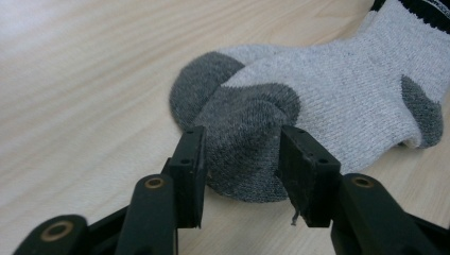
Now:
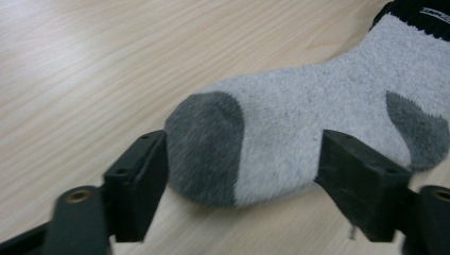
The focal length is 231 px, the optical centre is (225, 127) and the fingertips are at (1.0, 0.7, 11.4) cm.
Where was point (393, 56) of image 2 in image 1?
[402, 41]
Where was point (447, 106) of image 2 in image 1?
[443, 93]
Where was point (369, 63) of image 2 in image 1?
[385, 45]
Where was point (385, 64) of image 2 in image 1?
[398, 47]
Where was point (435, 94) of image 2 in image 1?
[436, 80]
